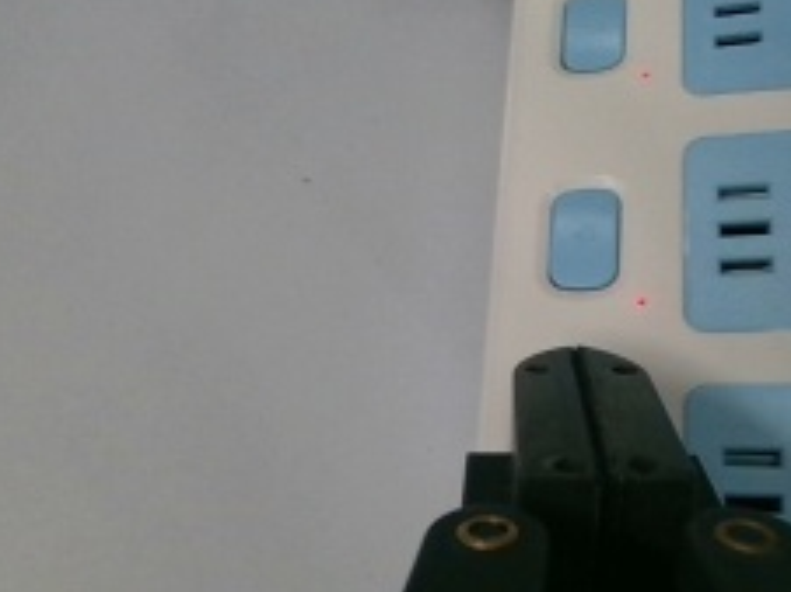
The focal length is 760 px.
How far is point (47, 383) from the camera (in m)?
0.18
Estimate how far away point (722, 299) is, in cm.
11.4
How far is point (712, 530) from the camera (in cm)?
6.8
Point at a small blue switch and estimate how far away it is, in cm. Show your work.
Location: (593, 33)
Endpoints: (561, 31), (624, 31)
Span in the image = 624 - 561 = 63 px
Real span ≈ 1.1 cm
Distance = focal length · real span / span in the image = 760 · 1.1 / 63 = 13.3 cm
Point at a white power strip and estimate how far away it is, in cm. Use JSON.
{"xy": [726, 204], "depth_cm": 11.9}
